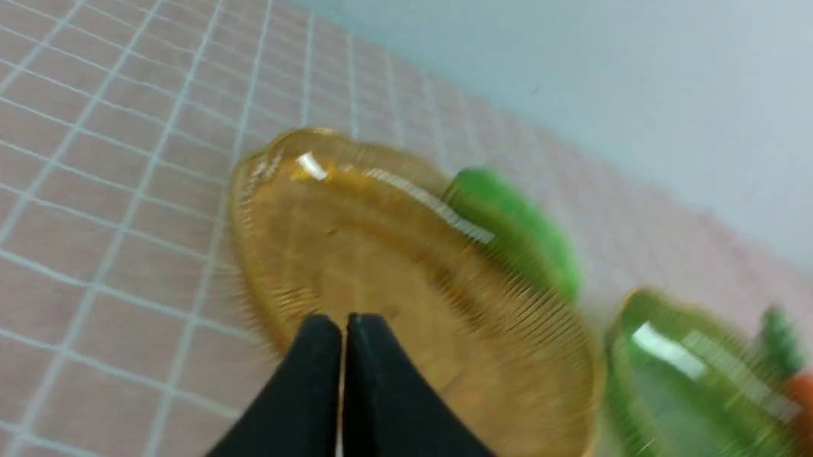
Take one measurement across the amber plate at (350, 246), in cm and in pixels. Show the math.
Actual size ≈ 23.7 cm
Edges: (231, 198), (603, 375)
Size in pixels = √((603 - 231)² + (375 - 198)²) = 412 px
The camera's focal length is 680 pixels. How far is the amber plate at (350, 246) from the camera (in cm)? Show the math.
Depth = focal length × actual size / size in pixels = 680 × 23.7 / 412 = 39.1 cm
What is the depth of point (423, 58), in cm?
77.5
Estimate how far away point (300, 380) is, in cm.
9.0
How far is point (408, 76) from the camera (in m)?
0.707
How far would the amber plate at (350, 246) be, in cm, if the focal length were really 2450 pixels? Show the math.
Depth = focal length × actual size / size in pixels = 2450 × 23.7 / 412 = 140.9 cm
